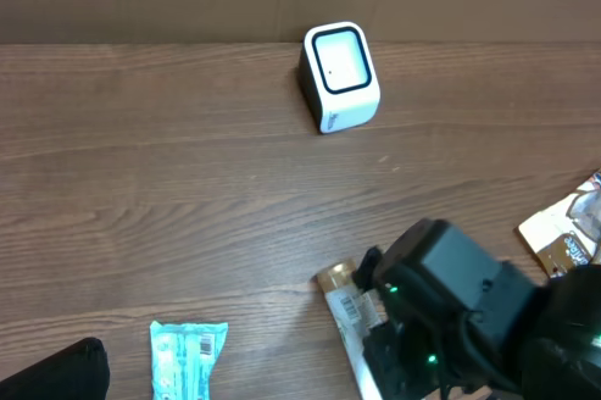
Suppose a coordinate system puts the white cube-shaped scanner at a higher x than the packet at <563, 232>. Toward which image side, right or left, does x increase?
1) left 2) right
1

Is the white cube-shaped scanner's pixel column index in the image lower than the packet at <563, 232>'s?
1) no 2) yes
2

